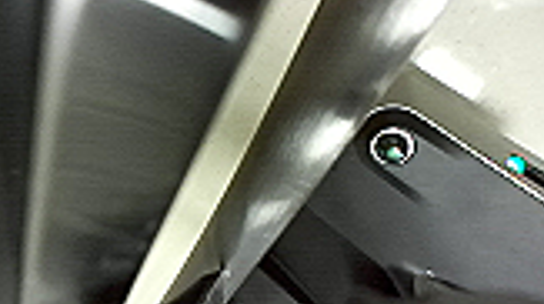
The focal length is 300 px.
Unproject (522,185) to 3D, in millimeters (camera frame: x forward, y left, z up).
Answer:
(365, -305, -41)

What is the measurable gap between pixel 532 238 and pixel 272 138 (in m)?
0.442

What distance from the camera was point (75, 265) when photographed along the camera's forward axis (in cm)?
17.1

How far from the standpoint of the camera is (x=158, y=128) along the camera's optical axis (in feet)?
0.458

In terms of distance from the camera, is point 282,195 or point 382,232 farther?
point 382,232

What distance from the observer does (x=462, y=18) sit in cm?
55.3

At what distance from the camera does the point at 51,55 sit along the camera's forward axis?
0.110 m

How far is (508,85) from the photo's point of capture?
22.35 inches

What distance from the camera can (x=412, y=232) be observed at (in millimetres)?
445

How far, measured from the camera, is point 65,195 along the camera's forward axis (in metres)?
0.138

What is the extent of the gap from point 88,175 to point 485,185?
0.434 meters

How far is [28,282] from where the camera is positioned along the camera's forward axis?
0.154 metres

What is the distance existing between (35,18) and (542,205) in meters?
0.495

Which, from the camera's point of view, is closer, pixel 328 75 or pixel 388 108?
pixel 328 75

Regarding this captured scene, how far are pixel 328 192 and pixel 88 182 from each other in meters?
0.388

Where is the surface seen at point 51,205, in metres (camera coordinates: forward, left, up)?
(0.142, 0.103, -0.025)

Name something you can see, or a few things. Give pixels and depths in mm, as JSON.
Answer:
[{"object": "bar handle", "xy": [285, 145], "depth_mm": 106}]

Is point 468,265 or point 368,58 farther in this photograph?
point 468,265
